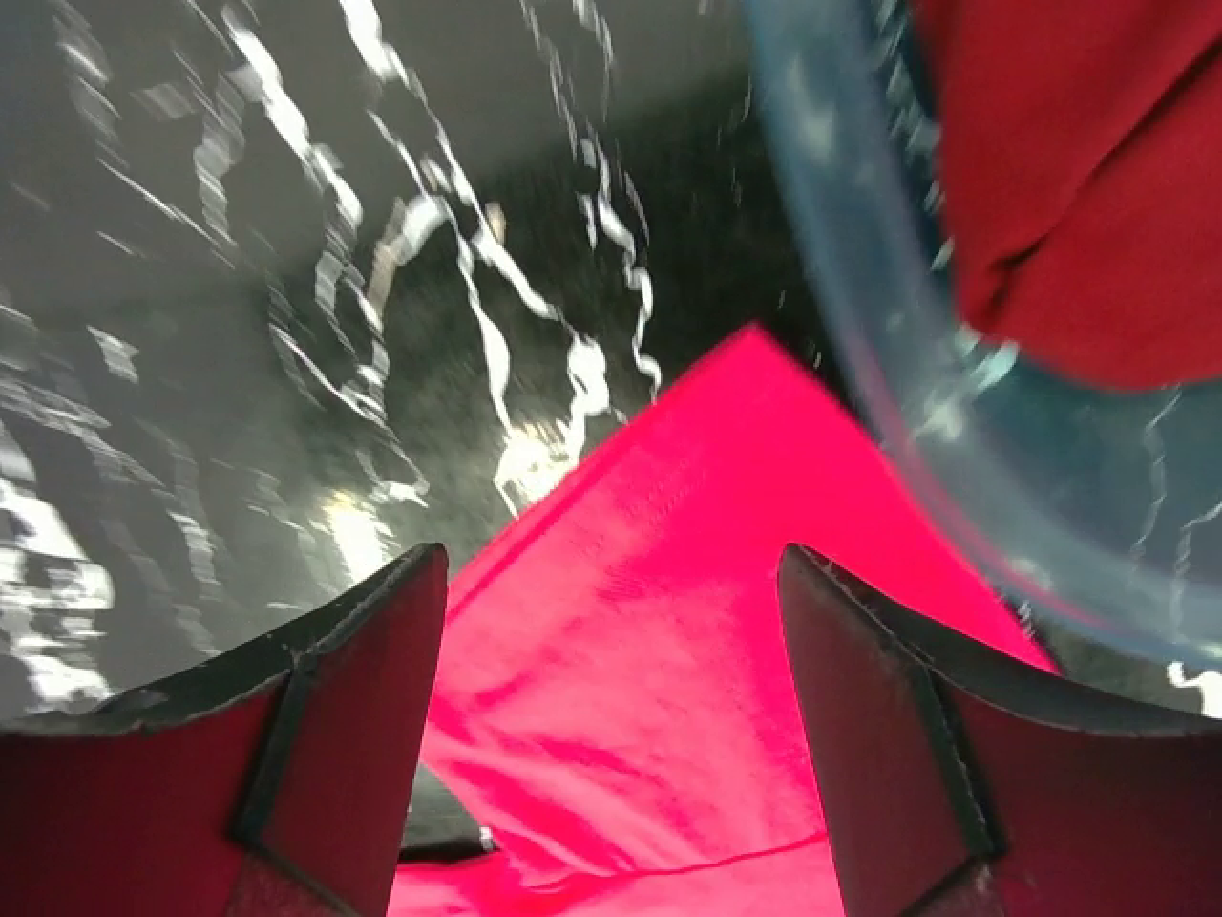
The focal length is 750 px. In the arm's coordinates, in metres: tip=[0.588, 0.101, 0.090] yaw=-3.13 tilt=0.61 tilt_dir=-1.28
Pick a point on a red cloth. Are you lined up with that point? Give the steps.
Red cloth: at (617, 726)
Where the gripper would land, going straight down: (661, 462)
Offset right in the picture ≈ -0.015 m
Offset up in the picture ≈ -0.097 m
Picture right, in the arm's axes = (cos(yaw), sin(yaw)) = (cos(-3.13), sin(-3.13)) = (-1.000, -0.012)
Picture up, in the arm's axes = (-sin(yaw), cos(yaw)) = (0.012, -1.000)
Move = offset right × picture right + offset up × picture up = -0.015 × (-1.000, -0.012) + (-0.097) × (0.012, -1.000) = (0.014, 0.097) m
Goal = tip + move = (0.588, 0.101) + (0.014, 0.097) = (0.602, 0.198) m
Length of the move = √(0.014² + 0.097²) = 0.098 m
Lined up (within 0.02 m)? 0.098 ≥ 0.02, so no
